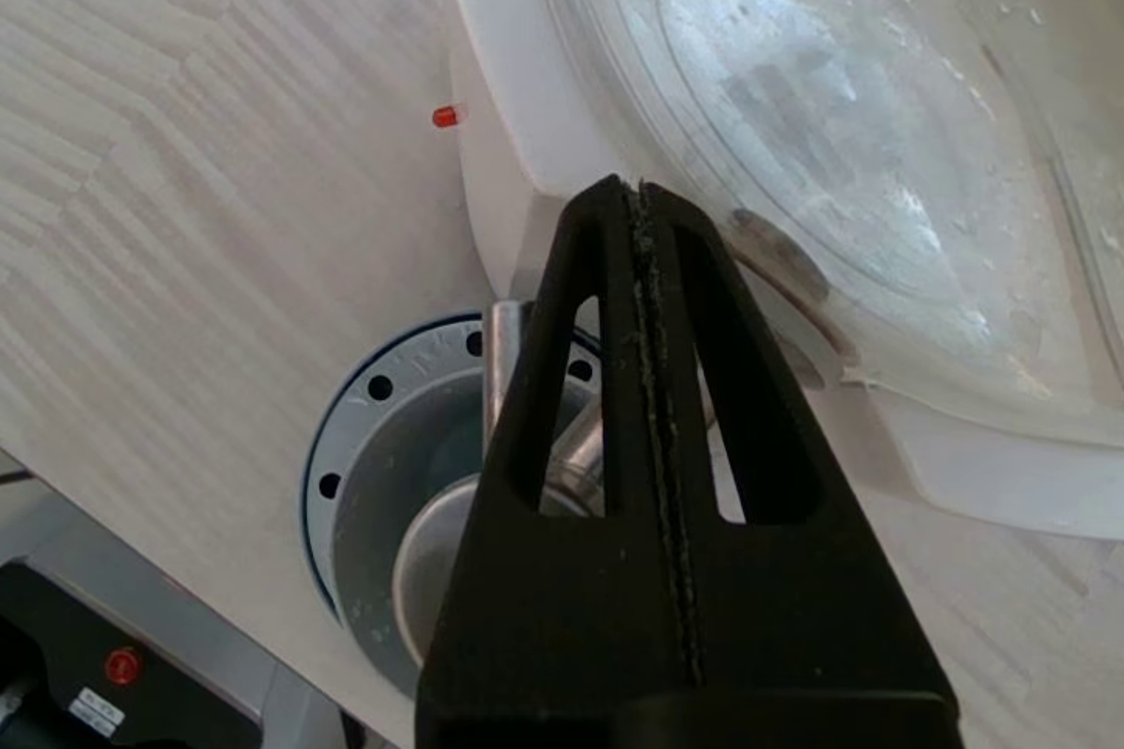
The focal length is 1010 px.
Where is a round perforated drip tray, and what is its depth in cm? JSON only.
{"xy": [399, 447], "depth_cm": 32.1}
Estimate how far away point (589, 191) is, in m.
0.13
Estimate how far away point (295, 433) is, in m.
0.37
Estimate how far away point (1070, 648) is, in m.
0.37
